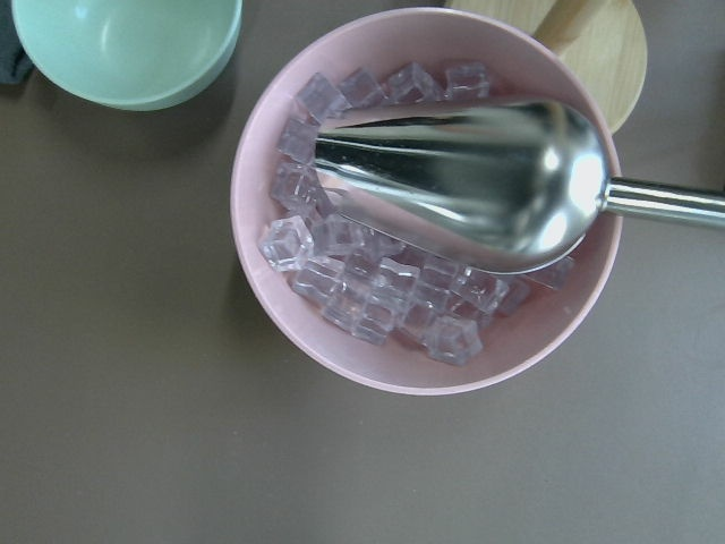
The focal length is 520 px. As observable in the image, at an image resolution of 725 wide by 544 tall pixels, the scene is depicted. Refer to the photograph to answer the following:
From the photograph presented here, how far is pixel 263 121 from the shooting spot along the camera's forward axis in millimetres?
275

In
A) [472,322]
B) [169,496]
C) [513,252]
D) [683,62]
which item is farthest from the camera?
[683,62]

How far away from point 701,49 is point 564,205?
0.770 ft

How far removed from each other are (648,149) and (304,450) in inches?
12.60

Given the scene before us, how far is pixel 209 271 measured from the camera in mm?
356

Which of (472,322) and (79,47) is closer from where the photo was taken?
(472,322)

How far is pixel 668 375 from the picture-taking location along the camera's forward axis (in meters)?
0.362

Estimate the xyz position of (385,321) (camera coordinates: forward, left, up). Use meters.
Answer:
(0.309, -0.013, -0.030)

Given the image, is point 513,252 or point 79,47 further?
point 79,47

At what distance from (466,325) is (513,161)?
0.097 metres

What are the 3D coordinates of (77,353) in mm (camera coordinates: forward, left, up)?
(350, 191, -55)

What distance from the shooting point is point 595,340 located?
0.362 meters

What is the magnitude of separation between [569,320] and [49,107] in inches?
14.23

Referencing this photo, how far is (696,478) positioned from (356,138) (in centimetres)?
32.5

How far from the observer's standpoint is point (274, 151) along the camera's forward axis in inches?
11.76

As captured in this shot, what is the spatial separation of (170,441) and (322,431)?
0.331 feet

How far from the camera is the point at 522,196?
251 mm

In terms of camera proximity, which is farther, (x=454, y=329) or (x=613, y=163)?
(x=454, y=329)

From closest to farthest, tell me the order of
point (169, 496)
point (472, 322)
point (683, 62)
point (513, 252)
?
point (513, 252) < point (472, 322) < point (169, 496) < point (683, 62)

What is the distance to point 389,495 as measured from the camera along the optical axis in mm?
351

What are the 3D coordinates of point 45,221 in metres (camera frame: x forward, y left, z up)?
(0.354, 0.215, 0.033)

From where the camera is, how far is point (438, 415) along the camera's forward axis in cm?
35.5

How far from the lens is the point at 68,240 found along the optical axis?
35.4 centimetres
